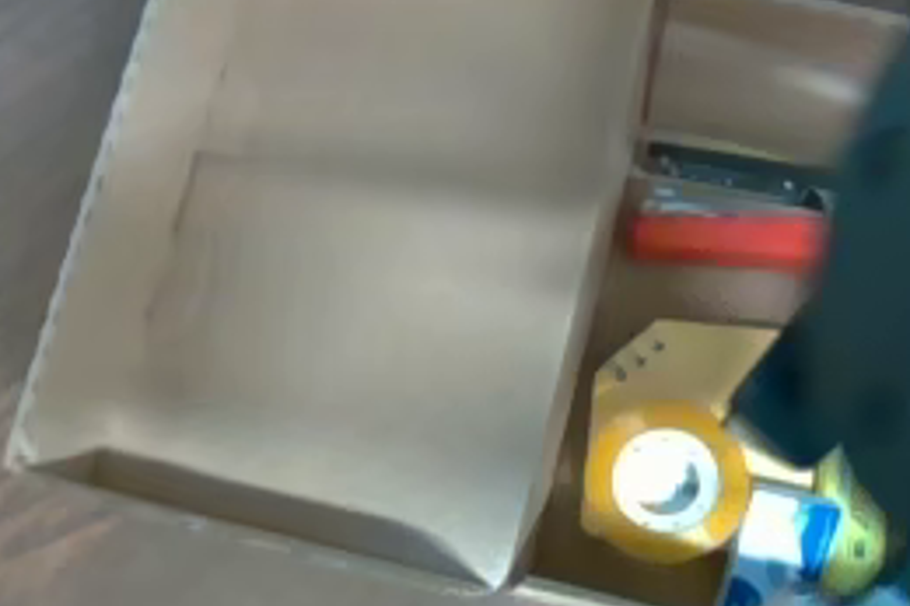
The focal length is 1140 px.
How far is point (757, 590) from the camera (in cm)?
38.7
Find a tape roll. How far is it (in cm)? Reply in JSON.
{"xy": [663, 467], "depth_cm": 39.5}
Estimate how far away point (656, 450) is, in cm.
39.6
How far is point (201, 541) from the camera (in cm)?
42.8
